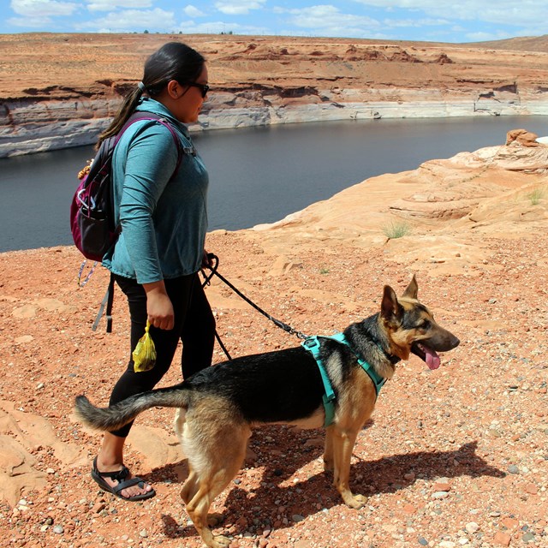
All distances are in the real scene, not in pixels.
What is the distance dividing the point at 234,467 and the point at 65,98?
58076 millimetres

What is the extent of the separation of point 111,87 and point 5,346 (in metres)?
59.7

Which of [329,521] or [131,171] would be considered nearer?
[131,171]

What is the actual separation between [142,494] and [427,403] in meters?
2.28

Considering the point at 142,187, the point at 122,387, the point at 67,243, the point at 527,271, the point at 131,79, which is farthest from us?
the point at 131,79

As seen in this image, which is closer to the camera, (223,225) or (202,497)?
(202,497)

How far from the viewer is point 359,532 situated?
300 cm

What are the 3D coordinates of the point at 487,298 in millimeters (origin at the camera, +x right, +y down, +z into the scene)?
(2470, 282, 6180)

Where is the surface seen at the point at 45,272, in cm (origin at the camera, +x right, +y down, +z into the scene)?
(-341, -2, 798)

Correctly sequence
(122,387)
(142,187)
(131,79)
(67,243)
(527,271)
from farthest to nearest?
(131,79), (67,243), (527,271), (122,387), (142,187)

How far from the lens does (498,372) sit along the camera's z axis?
15.0ft

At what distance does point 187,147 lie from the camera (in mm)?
2719

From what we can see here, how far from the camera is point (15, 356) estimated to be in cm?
496

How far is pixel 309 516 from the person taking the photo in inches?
125

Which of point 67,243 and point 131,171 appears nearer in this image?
point 131,171

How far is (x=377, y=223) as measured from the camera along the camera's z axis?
1220 centimetres

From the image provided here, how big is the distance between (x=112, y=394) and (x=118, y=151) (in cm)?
138

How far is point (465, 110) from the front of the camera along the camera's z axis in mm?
74500

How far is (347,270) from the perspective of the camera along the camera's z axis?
24.3 feet

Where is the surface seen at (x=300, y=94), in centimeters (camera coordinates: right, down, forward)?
(360, -2473, 7369)

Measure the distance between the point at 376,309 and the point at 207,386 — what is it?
11.9 feet

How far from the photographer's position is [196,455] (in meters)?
2.76

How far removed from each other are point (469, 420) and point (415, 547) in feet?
4.63
